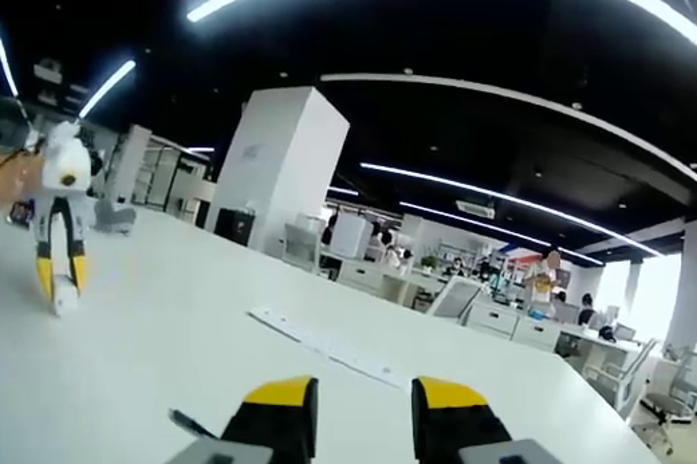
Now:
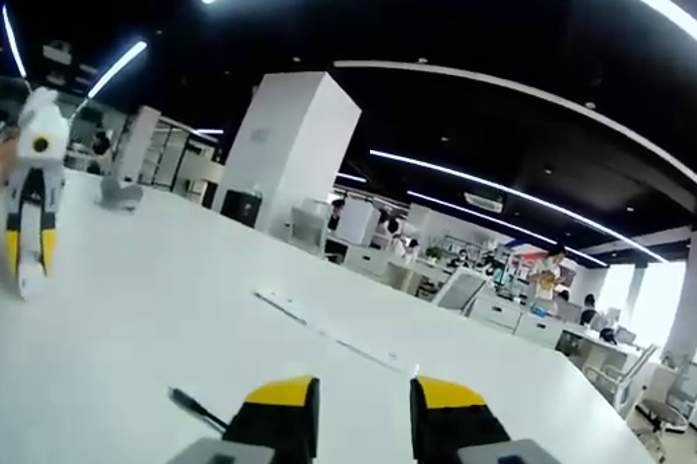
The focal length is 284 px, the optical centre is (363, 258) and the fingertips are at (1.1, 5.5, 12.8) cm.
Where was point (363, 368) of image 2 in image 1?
[358, 383]
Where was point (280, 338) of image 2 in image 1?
[275, 355]
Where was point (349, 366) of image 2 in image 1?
[343, 382]
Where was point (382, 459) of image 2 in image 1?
out of view
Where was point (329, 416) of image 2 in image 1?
[326, 425]
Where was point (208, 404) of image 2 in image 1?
[206, 424]
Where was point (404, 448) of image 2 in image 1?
[400, 460]
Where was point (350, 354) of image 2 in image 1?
[344, 370]
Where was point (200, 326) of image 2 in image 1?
[196, 348]
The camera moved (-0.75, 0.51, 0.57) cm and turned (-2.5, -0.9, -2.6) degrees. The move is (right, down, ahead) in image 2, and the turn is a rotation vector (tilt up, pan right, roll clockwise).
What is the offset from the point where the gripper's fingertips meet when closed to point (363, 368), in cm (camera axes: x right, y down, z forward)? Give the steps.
Match in image 1: (358, 383)
Lens distortion: small
With the camera's turn undone = (358, 383) rotated by (2.5, 0.9, 2.6) degrees = (357, 368)
Shift in x = 357 - 363 = -6 px, too small to triangulate
Estimated depth ≈ 34.5 cm
Right of the camera ≈ 0.1 cm
Down from the camera ≈ 14.1 cm
From the fingertips = (right, down, depth) - fingertips = (0.1, 14.1, 34.5) - (1.1, 5.5, 12.8) = (-1.0, 8.6, 21.7) cm
If I closed now, would that point be between the fingertips? no
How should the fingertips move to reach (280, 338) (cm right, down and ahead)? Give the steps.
Match in image 1: (275, 355)
Lens distortion: small
With the camera's turn undone = (275, 355) rotated by (2.5, 0.9, 2.6) degrees = (277, 337)
Shift in x = 277 - 280 = -3 px, too small to triangulate
Estimated depth ≈ 34.6 cm
Right of the camera ≈ -10.6 cm
Down from the camera ≈ 10.4 cm
From the fingertips = (right, down, depth) - fingertips = (-10.6, 10.4, 34.6) - (1.1, 5.5, 12.8) = (-11.7, 4.9, 21.8) cm
If I closed now, would that point be between the fingertips? no
